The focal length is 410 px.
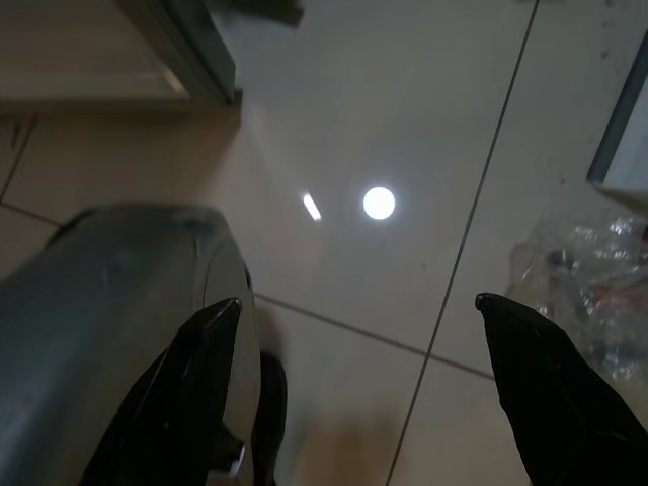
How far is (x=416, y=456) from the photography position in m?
0.46

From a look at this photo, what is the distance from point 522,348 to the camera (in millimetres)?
90

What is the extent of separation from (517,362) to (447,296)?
39.8cm

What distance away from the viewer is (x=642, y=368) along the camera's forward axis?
373 mm

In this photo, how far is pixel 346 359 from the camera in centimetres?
48.4

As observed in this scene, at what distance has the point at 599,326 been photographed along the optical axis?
0.39 metres

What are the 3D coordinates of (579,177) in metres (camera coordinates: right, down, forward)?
(0.278, -0.058, 0.444)

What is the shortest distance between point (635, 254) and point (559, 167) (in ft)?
0.39

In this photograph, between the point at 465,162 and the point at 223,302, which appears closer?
the point at 223,302

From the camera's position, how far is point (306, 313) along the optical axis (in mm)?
491

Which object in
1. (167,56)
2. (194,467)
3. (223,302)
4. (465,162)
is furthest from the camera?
(465,162)

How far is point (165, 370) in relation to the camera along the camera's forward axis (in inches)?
3.10

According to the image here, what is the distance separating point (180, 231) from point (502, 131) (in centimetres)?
42.5

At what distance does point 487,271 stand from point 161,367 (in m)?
0.44

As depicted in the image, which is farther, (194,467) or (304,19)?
(304,19)

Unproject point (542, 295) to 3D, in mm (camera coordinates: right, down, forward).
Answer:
(228, 66, 424)

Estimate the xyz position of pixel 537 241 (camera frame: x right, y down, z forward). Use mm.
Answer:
(230, 11, 440)

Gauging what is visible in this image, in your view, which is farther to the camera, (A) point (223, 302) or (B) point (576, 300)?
(B) point (576, 300)

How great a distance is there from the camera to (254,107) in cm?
51.2

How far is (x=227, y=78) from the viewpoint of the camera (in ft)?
1.51

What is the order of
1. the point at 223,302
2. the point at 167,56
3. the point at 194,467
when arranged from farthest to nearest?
1. the point at 167,56
2. the point at 223,302
3. the point at 194,467

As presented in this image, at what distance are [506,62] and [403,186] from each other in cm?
19.5

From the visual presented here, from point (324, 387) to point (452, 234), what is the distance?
234 millimetres
